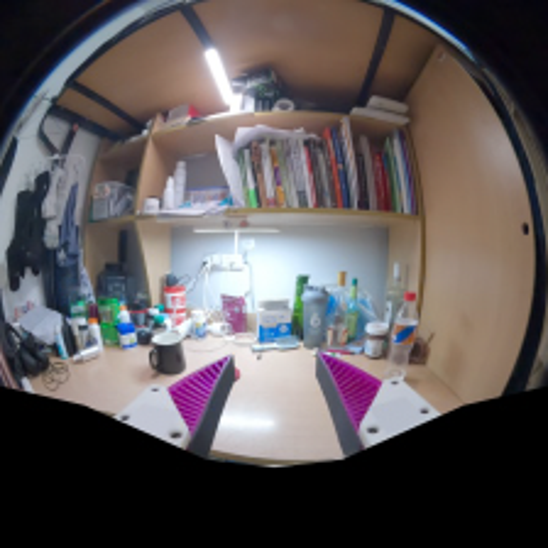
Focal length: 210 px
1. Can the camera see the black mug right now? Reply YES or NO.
YES
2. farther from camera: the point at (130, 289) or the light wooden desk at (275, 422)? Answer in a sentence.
It's the point at (130, 289).
